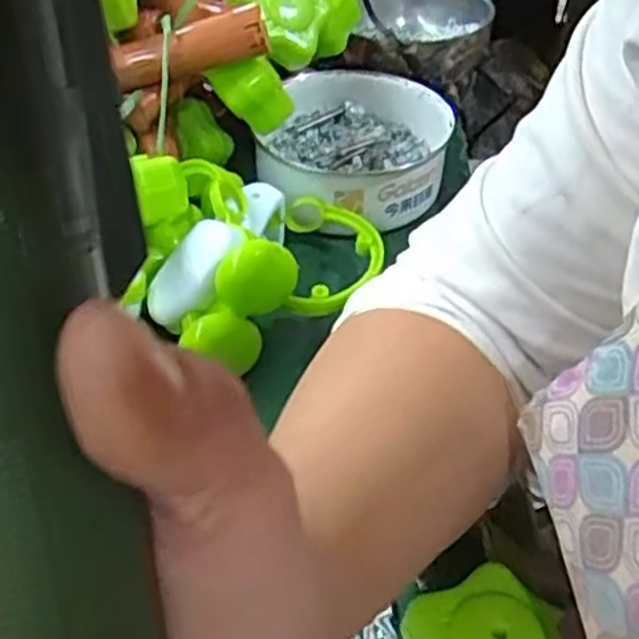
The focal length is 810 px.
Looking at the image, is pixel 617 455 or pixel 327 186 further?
pixel 327 186

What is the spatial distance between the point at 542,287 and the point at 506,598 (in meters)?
0.12

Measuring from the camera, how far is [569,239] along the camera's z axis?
290mm

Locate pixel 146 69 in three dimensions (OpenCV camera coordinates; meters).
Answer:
(-0.106, -0.153, 0.496)

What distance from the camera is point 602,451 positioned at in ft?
0.80

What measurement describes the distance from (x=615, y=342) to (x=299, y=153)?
0.40 meters

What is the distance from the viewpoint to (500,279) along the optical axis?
313 mm

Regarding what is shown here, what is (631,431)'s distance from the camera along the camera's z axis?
0.24 m

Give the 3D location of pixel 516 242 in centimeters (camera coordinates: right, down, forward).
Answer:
(7.3, -2.8, 30.3)

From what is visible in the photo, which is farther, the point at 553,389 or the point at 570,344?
the point at 570,344

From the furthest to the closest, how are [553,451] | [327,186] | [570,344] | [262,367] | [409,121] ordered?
1. [409,121]
2. [327,186]
3. [262,367]
4. [570,344]
5. [553,451]

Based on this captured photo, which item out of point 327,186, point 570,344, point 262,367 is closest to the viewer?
point 570,344

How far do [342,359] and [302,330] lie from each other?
17.3 cm

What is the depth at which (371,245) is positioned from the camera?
0.52 metres

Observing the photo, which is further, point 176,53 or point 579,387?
point 176,53

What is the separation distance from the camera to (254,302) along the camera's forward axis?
17.64 inches

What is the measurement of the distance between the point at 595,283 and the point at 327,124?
36.9 cm

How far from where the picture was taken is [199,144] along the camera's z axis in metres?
0.55

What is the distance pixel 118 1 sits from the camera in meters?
0.49

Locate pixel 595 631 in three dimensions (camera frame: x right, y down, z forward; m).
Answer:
(0.083, 0.094, 0.246)

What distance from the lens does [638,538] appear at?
22.8 cm

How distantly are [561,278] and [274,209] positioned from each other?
0.25m

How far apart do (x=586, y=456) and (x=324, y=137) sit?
0.42 meters
